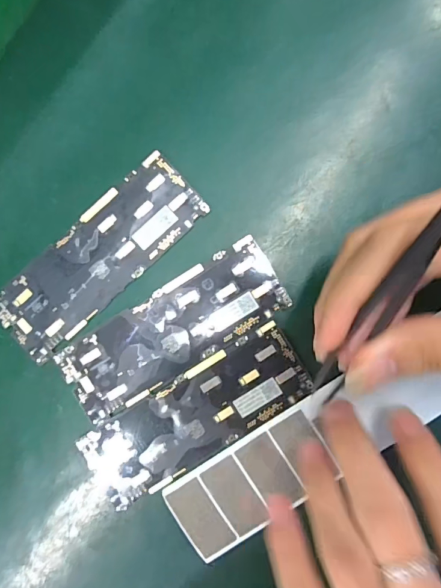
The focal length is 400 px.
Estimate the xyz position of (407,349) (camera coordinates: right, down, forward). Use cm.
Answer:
(6.7, 2.0, 14.2)

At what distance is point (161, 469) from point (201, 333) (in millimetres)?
76

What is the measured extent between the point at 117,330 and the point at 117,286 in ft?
0.077

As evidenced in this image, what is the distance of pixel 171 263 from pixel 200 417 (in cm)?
8.5

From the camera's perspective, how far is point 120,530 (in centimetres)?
21.3

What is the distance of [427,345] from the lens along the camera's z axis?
0.141m

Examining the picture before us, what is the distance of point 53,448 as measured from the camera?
0.216 meters

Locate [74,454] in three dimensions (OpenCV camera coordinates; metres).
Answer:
(-0.079, 0.086, 0.214)

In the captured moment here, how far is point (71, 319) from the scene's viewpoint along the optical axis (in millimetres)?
216

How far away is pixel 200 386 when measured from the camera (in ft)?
0.698

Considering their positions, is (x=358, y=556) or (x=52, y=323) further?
(x=52, y=323)

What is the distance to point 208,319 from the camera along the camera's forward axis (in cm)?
21.3

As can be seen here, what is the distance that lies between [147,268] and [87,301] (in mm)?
37

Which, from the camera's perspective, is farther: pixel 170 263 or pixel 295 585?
pixel 170 263

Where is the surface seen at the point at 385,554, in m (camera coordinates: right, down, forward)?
(0.061, 0.095, 0.145)

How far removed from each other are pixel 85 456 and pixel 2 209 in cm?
14.3

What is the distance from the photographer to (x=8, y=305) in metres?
0.216

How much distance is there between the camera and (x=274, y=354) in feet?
0.693

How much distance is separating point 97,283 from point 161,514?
0.129m

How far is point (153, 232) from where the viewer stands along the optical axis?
0.215 metres

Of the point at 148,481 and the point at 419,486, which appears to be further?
the point at 148,481
